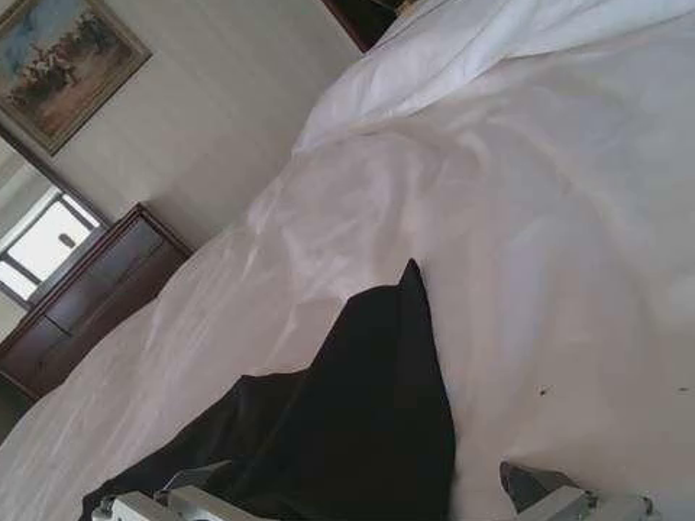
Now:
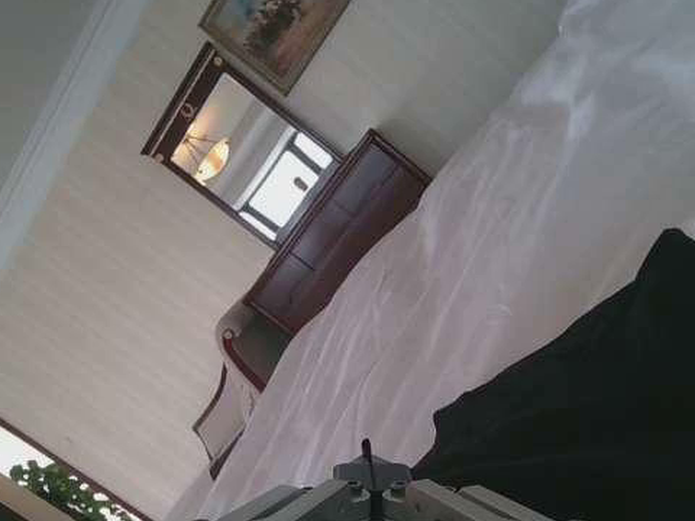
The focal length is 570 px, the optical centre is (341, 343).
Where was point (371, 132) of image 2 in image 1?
[139, 207]
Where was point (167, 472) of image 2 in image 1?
out of view
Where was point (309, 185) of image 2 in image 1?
[75, 244]
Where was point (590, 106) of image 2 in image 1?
[255, 255]
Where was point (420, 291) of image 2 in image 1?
[127, 384]
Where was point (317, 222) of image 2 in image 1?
[79, 285]
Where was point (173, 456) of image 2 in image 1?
out of view
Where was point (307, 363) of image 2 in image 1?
[31, 441]
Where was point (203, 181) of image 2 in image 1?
out of view
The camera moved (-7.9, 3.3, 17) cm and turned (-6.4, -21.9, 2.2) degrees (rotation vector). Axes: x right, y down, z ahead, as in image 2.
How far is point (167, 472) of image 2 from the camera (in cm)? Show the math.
In image 1: out of view, so can't triangulate
Depth by eye ≈ 418.9 cm
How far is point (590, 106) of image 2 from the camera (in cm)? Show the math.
In image 1: (255, 255)
Lens distortion: small
With the camera's turn undone = (255, 255) rotated by (6.4, 21.9, -2.2) degrees = (472, 185)
Shift in x = 472 - 590 = -118 px
Pixels from centre = 472 - 341 = 131 px
Depth = (focal length * move right - pixels from centre * move ahead) / shift = (570 * (-7.9) - 131 * 17) / (-118) = (-4503 - 2227) / (-118) = -6730 / (-118) = 57.0 cm
